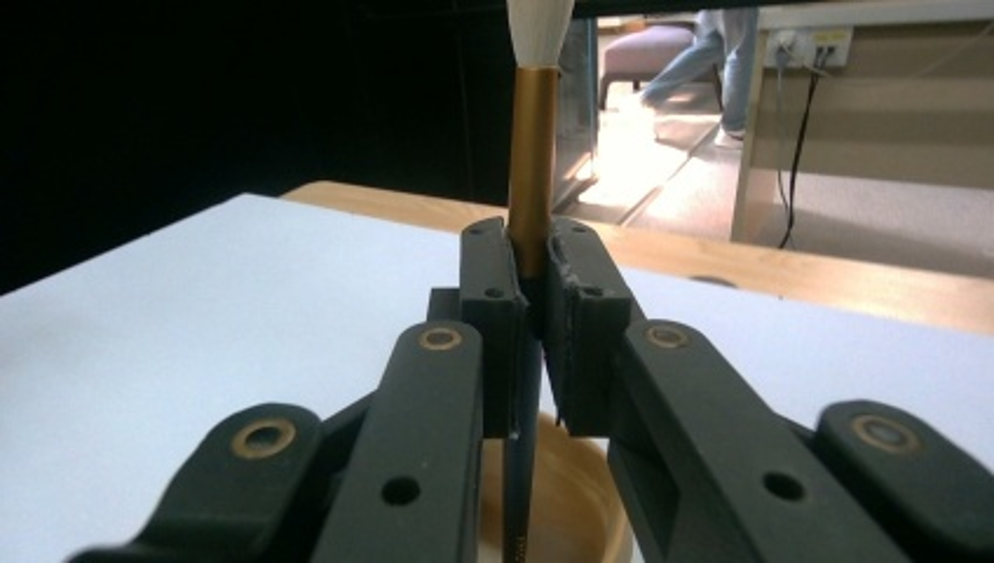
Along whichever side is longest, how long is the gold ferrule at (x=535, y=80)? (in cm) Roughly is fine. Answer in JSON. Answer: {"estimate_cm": 4}
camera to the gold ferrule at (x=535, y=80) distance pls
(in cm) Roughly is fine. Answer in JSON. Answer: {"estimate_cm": 10}
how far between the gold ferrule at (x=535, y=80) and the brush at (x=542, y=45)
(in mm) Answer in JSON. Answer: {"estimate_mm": 6}
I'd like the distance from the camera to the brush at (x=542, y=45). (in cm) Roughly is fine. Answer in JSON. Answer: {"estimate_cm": 10}
